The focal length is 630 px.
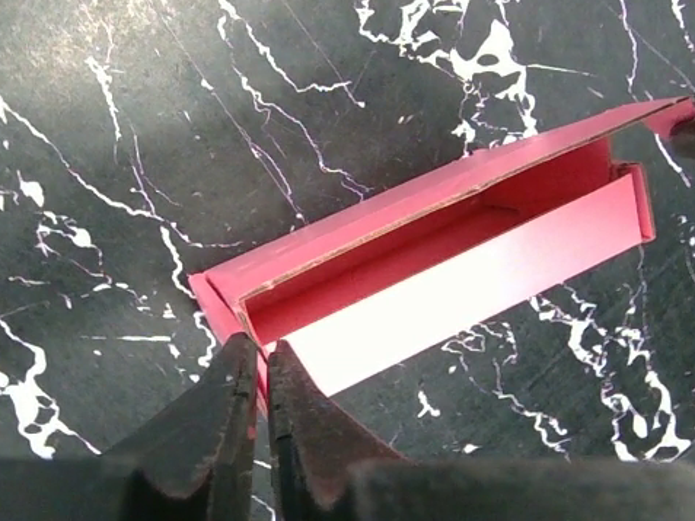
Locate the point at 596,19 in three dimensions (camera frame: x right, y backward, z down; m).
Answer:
(0.101, -0.271, -0.099)

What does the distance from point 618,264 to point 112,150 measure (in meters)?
0.23

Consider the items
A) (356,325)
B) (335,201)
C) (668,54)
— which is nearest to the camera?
(356,325)

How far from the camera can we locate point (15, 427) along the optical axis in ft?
0.71

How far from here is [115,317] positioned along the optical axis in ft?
0.73

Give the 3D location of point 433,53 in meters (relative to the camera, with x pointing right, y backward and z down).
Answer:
(0.032, -0.247, -0.079)

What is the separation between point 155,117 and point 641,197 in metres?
0.15

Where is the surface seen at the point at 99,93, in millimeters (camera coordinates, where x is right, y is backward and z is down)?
(-83, -202, -56)

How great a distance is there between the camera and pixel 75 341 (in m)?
0.22

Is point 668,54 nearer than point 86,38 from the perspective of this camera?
No

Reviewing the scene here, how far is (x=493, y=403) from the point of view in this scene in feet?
0.98

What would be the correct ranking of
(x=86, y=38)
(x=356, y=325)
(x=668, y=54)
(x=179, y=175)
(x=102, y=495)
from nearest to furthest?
(x=102, y=495), (x=356, y=325), (x=86, y=38), (x=179, y=175), (x=668, y=54)

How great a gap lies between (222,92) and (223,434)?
0.16m

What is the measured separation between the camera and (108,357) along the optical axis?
0.22 m

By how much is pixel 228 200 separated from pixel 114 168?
42 mm

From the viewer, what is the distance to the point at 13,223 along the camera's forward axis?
201 mm

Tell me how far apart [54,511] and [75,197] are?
0.646 feet

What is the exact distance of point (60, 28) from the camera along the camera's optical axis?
7.61 inches

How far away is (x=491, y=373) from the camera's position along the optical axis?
29.4 centimetres

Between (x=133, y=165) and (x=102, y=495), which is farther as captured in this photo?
(x=133, y=165)

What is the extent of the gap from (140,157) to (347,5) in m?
0.09

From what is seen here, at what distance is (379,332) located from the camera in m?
0.17
